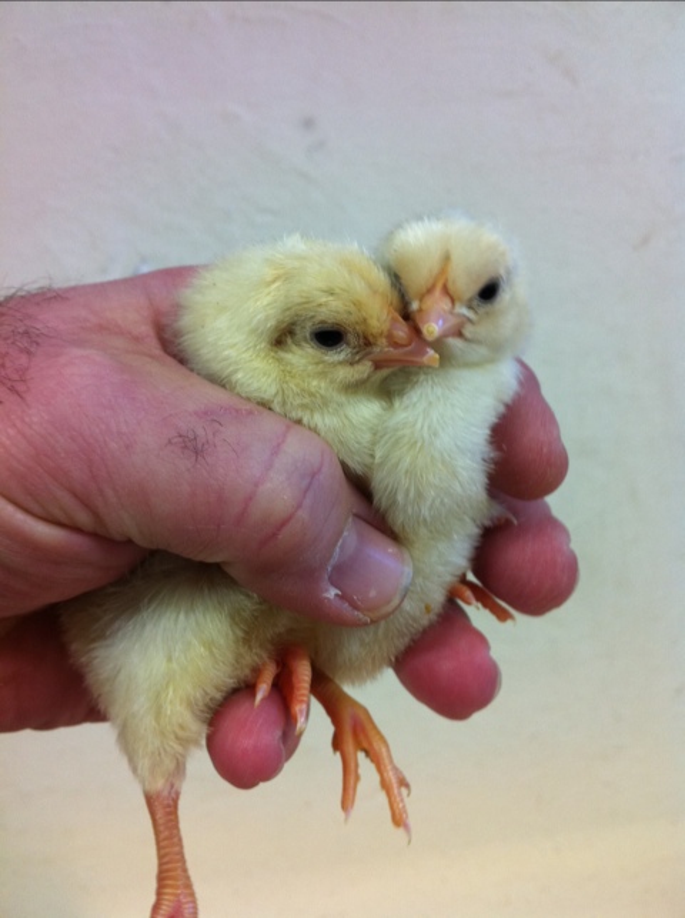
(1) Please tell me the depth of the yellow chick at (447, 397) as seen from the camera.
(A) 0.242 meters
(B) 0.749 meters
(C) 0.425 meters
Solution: A
